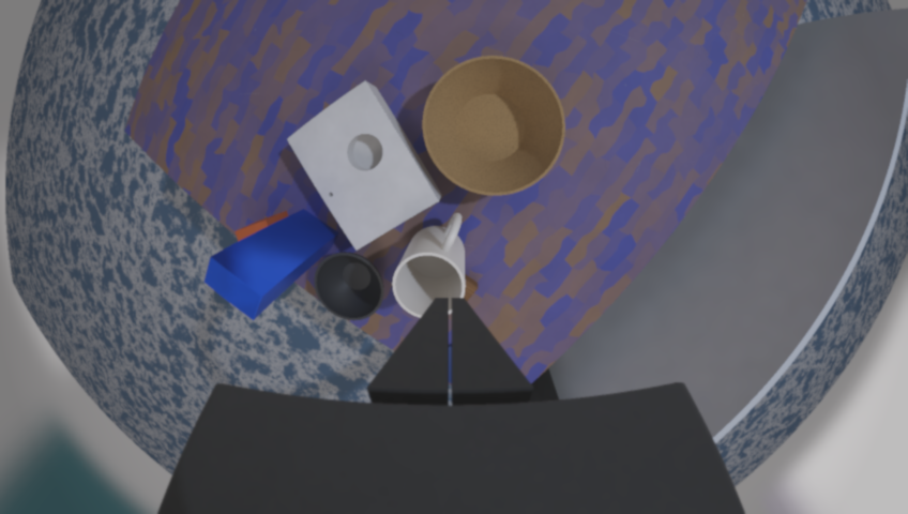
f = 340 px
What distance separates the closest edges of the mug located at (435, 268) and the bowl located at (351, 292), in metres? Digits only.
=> 0.034
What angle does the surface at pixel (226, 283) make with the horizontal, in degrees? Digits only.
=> 0
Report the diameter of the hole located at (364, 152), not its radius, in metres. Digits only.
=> 0.045
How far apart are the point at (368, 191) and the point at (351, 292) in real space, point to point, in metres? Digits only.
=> 0.172
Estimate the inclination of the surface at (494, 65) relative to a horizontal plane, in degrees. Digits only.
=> 65
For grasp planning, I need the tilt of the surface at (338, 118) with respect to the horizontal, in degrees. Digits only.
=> 0
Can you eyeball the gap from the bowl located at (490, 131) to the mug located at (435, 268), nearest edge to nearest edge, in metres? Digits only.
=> 0.030
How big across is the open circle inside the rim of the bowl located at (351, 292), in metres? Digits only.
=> 0.095
